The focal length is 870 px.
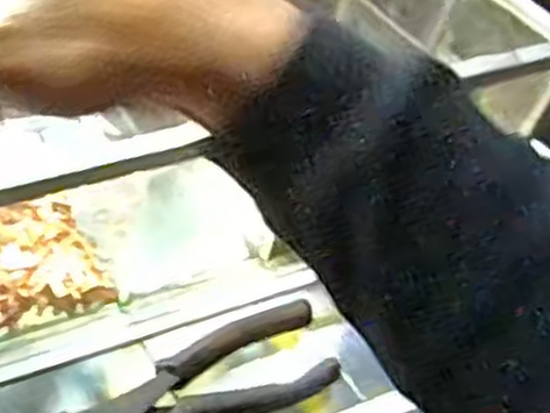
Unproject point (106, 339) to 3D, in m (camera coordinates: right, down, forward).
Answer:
(-0.096, 0.075, 0.483)

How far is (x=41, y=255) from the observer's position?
484mm

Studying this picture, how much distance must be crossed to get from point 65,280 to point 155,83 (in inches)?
9.05

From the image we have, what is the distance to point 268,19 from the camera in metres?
0.268

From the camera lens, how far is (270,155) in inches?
11.14

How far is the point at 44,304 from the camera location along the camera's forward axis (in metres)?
0.465

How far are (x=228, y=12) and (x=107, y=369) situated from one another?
0.347m

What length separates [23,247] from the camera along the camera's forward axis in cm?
49.5

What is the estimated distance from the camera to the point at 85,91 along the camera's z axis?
10.42 inches

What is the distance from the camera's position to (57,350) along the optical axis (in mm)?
470

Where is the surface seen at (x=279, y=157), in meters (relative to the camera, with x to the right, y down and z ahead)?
(0.000, -0.015, 0.282)

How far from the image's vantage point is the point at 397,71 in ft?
0.893

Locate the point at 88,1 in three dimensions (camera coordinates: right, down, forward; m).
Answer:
(-0.055, -0.060, 0.253)

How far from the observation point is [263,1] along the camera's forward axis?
10.84 inches
